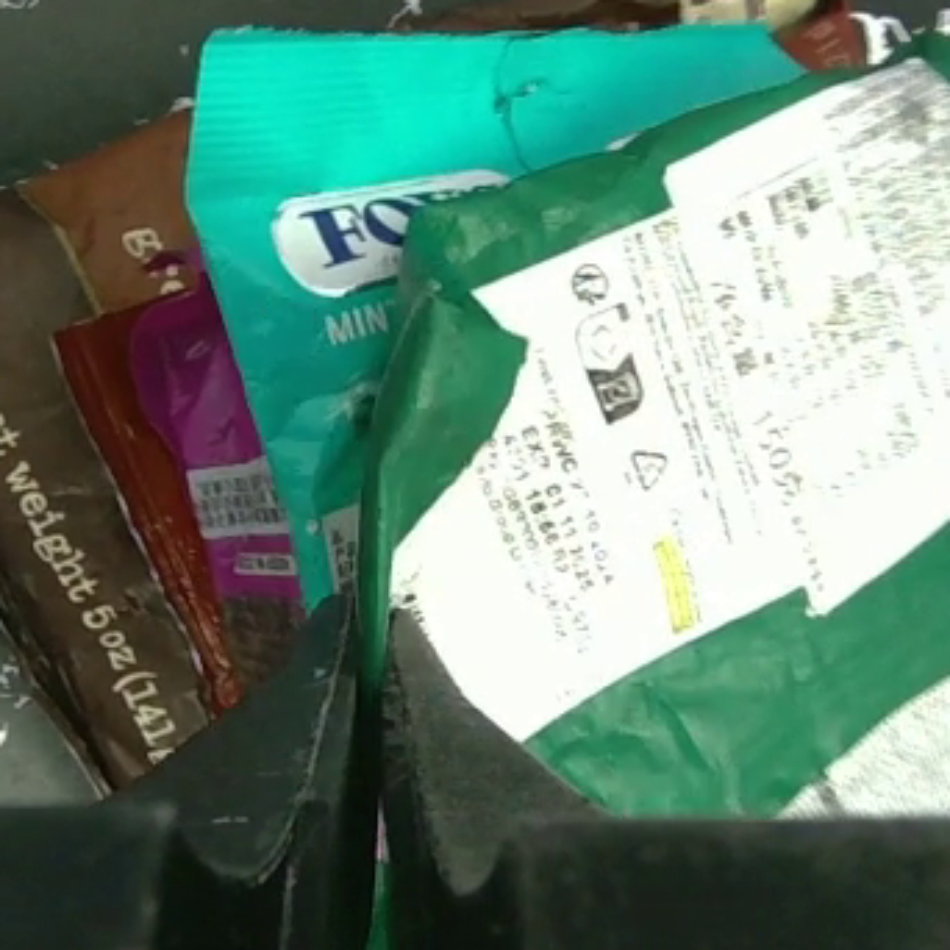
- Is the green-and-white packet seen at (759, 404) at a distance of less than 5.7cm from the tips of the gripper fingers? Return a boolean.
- false
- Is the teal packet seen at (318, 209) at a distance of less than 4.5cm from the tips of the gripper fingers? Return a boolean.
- false
